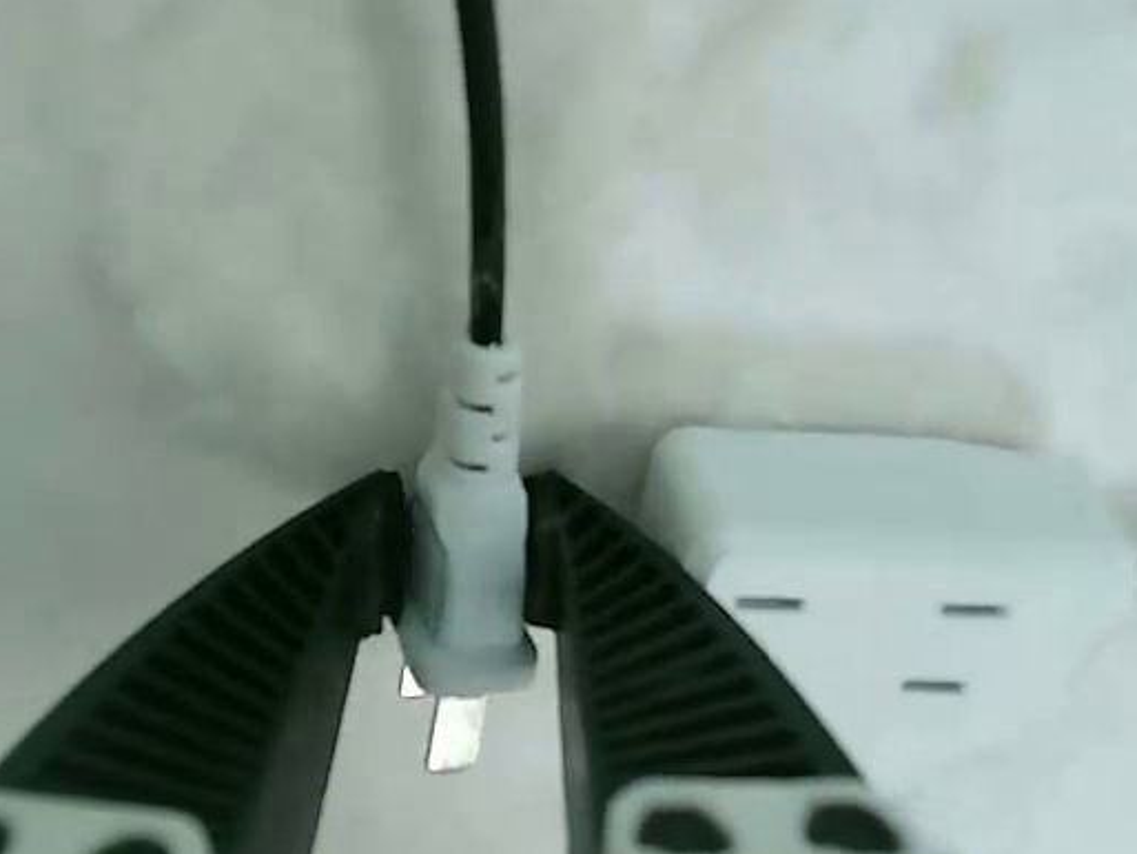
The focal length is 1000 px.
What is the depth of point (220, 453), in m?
0.119
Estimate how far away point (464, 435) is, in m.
0.106
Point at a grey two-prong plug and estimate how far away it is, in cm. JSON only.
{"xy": [468, 586], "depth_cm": 11.3}
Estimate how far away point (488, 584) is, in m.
0.113
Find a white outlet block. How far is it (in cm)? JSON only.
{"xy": [894, 540], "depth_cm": 10.4}
